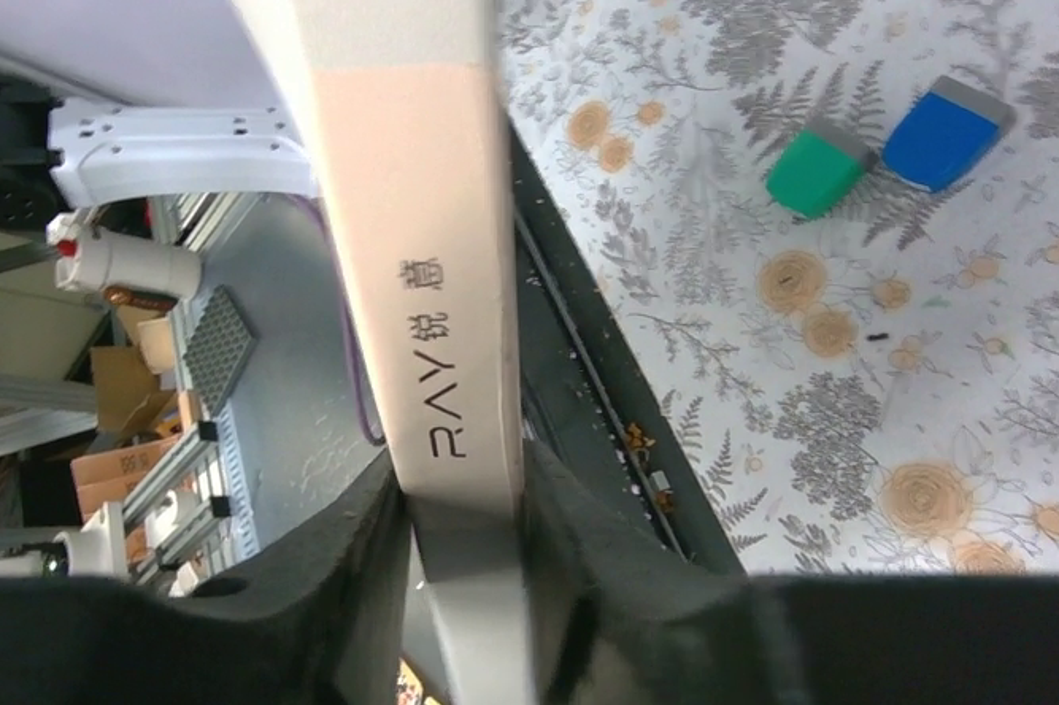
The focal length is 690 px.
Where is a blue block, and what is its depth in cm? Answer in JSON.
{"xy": [951, 127], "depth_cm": 36.2}
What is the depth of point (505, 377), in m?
0.102
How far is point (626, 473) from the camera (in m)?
0.487
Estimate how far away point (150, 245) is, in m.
0.937
